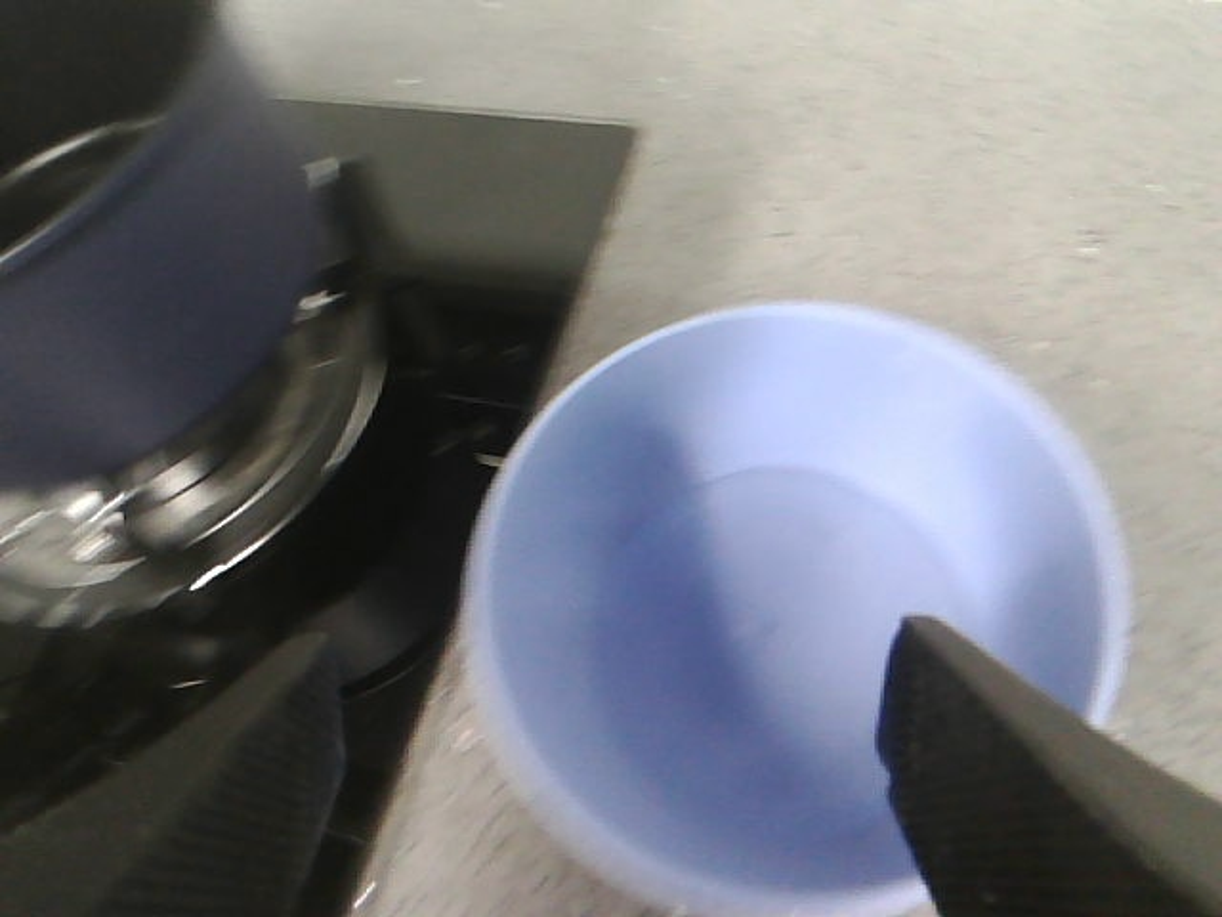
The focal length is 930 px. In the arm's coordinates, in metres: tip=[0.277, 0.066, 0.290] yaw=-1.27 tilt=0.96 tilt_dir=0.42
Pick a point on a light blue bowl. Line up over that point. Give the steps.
Light blue bowl: pixel (802, 575)
Going straight down, the gripper lands at: (706, 849)
Offset right in the image: about 0.031 m
Offset up in the image: about 0.084 m
Image right, in the arm's axes = (cos(yaw), sin(yaw)) = (cos(-1.27), sin(-1.27)) = (0.296, -0.955)
Image up, in the arm's axes = (-sin(yaw), cos(yaw)) = (0.955, 0.296)
Move = offset right * image right + offset up * image up = 0.031 * (0.296, -0.955) + 0.084 * (0.955, 0.296) = (0.089, -0.005) m
Target = tip + move = (0.277, 0.066) + (0.089, -0.005) = (0.366, 0.061) m
Length of the move = sqrt(0.089^2 + (-0.005)^2) = 0.089 m
Lined up before moving (within 0.02 m)? 0.089 >= 0.02, so no
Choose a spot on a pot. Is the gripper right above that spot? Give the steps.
Pot: pixel (155, 287)
Going straight down, the gripper lands at: (706, 849)
Offset right in the image: about -0.124 m
Offset up in the image: about 0.128 m
Image right, in the arm's axes = (cos(yaw), sin(yaw)) = (cos(-1.27), sin(-1.27)) = (0.296, -0.955)
Image up, in the arm's axes = (-sin(yaw), cos(yaw)) = (0.955, 0.296)
Move = offset right * image right + offset up * image up = -0.124 * (0.296, -0.955) + 0.128 * (0.955, 0.296) = (0.086, 0.156) m
Target = tip + move = (0.277, 0.066) + (0.086, 0.156) = (0.363, 0.222) m
Length of the move = sqrt(0.086^2 + 0.156^2) = 0.178 m
Lined up (within 0.02 m)? 0.178 >= 0.02, so no
